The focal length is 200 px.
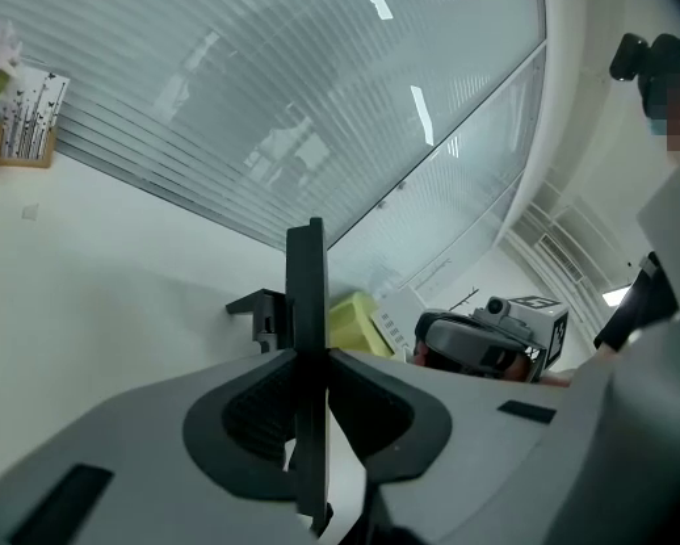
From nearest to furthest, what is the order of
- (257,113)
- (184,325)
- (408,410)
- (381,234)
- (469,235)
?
1. (408,410)
2. (184,325)
3. (257,113)
4. (381,234)
5. (469,235)

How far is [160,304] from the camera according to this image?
0.174 m

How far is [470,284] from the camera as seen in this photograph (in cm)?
281.6

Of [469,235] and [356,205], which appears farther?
[469,235]

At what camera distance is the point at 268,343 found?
0.685 ft

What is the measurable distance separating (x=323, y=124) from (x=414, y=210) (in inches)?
20.85

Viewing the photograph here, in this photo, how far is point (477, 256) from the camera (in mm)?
2410

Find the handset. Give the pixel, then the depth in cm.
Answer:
[469,344], 15.1 cm

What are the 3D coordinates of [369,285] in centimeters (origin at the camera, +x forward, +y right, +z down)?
(111.7, 16.6, 7.4)

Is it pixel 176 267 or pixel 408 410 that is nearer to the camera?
pixel 408 410

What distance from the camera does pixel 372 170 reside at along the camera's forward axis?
50.4 centimetres

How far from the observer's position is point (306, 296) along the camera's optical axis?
4.24 inches

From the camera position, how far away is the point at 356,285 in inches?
40.12

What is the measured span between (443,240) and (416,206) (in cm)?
58.6

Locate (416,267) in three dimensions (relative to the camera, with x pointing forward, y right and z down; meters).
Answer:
(1.303, 0.512, -0.030)

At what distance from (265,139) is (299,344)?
1.226ft

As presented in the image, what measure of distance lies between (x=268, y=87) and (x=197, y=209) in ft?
0.886

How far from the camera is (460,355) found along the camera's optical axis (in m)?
0.153
